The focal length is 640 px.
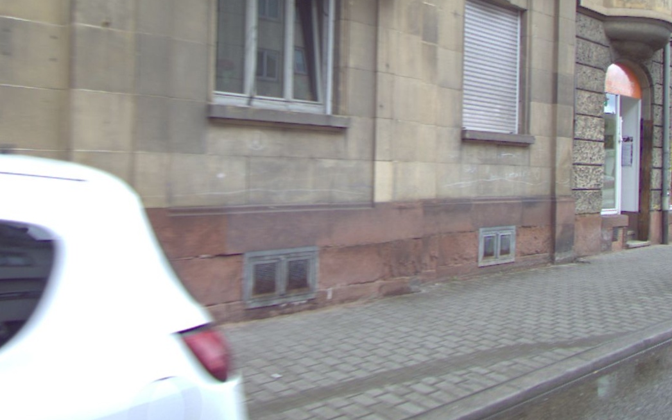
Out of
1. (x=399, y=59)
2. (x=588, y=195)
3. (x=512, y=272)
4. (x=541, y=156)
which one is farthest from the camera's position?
(x=588, y=195)

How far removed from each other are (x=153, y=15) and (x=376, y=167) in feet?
9.31

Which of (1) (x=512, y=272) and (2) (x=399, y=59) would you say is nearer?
(2) (x=399, y=59)

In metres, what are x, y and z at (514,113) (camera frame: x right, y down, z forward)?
(2.51, -1.32, 9.26)

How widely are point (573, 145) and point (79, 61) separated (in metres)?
7.73

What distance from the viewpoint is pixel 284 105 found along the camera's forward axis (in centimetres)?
603

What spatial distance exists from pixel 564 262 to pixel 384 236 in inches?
164

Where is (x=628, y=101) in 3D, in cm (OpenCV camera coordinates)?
(554, -201, 1266)

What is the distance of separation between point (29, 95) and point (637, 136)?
11.3 m

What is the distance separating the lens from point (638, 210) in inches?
495

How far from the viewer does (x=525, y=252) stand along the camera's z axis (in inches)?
365

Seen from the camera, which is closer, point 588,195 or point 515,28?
point 515,28

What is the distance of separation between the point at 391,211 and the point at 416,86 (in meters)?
1.38

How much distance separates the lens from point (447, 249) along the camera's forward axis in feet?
26.2

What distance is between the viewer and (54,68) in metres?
4.45

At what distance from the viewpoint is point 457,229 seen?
26.7 feet

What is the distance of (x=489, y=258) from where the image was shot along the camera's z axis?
28.2 feet

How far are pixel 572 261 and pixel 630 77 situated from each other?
13.2 ft

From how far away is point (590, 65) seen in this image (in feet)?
34.0

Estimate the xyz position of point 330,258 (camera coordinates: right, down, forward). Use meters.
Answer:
(-0.06, 0.45, 6.29)

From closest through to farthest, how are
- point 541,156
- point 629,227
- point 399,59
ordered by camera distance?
point 399,59, point 541,156, point 629,227

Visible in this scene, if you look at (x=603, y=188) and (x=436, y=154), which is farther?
(x=603, y=188)

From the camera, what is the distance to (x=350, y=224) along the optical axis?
254 inches
